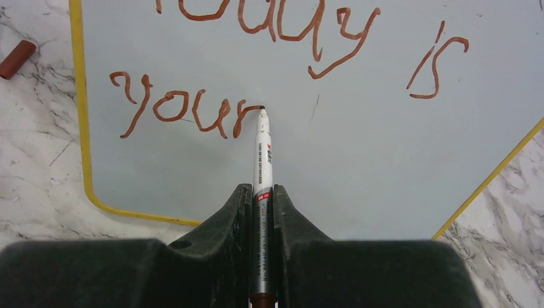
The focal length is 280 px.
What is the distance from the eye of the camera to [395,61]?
18.6cm

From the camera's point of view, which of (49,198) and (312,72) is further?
(49,198)

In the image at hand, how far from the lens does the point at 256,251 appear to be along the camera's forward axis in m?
0.11

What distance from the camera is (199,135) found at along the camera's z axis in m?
0.21

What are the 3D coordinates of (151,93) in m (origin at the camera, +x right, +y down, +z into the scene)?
(-0.081, -0.042, 0.184)

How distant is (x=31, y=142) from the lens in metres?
0.25

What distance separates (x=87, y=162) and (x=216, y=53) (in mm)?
130

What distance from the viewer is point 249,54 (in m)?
0.17

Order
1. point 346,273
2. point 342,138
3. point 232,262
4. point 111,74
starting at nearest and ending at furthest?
point 346,273
point 232,262
point 111,74
point 342,138

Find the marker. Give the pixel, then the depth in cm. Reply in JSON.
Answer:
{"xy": [263, 154], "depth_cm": 15.3}

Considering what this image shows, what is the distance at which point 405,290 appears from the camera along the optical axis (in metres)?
0.03

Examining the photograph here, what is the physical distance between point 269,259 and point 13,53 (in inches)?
12.71

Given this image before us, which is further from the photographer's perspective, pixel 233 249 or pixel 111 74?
pixel 111 74

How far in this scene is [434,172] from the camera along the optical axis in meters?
0.25

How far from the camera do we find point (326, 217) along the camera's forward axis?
268 millimetres

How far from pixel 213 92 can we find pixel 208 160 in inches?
2.27

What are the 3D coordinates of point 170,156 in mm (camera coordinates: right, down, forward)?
(-79, 0, 214)

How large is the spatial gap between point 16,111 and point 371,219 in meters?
0.35
